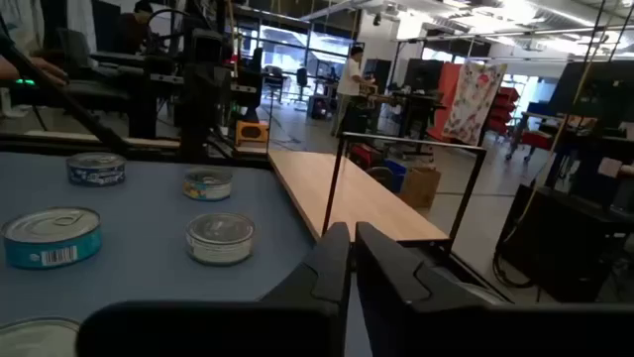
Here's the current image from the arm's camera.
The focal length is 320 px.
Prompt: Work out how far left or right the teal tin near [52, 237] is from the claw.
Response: Left by 288 mm.

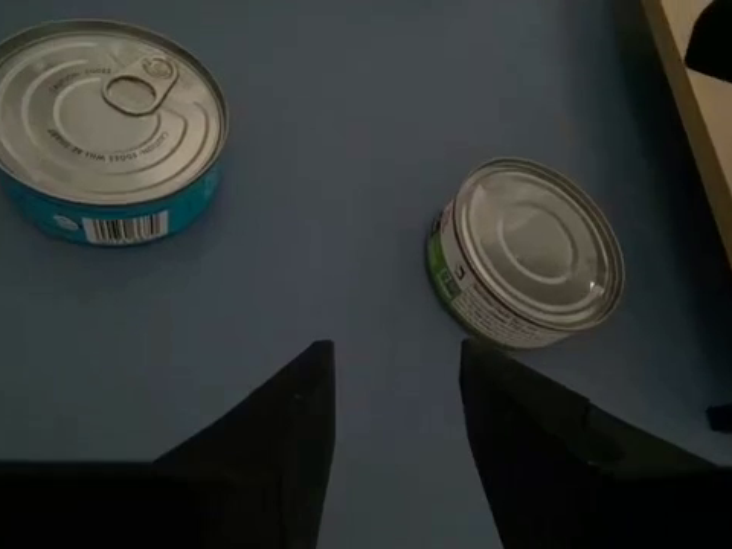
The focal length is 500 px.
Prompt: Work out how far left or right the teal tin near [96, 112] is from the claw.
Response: Left by 104 mm.

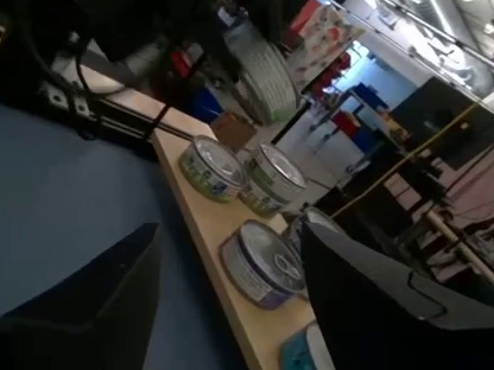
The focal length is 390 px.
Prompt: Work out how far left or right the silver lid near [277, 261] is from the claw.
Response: Right by 68 mm.

